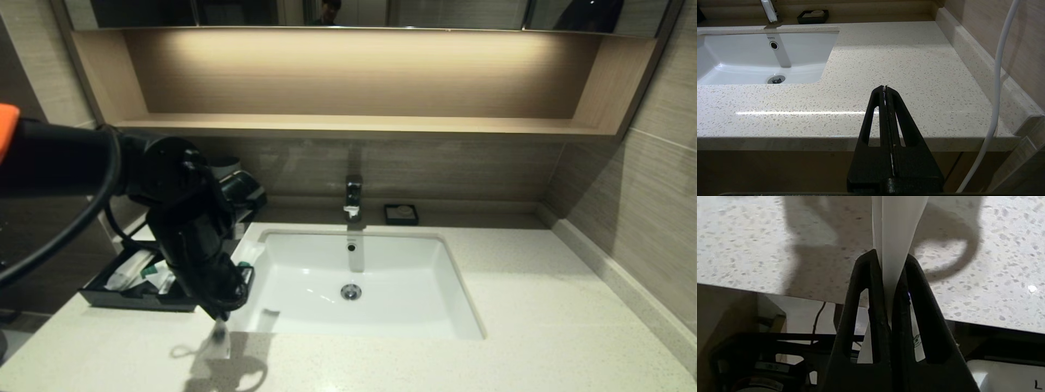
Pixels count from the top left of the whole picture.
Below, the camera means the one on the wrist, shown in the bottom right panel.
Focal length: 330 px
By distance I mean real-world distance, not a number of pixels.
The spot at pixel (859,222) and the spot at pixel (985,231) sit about 8.6 cm from each other.
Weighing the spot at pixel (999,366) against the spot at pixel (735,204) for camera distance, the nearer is the spot at pixel (735,204).
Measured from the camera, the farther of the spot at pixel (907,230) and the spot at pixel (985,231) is the spot at pixel (985,231).
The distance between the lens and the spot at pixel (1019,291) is 25.5 cm.
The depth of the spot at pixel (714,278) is 26.4 cm.
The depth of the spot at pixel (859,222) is 22.7 cm.
